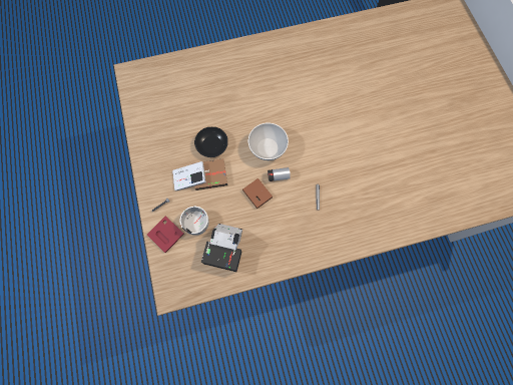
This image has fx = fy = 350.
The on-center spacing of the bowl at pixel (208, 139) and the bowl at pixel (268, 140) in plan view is 16.6 centimeters.
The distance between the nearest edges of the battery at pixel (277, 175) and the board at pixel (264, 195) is 1.9 centimeters.
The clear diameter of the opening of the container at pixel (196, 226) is 6.9 centimeters.
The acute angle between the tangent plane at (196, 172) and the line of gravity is 71°.
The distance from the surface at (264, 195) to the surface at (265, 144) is 16.0 centimeters.
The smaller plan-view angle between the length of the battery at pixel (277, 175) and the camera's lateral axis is 8°.
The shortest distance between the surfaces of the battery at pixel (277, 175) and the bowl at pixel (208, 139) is 13.7 centimeters.
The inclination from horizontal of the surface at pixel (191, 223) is 0°.
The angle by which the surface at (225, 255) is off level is 0°.
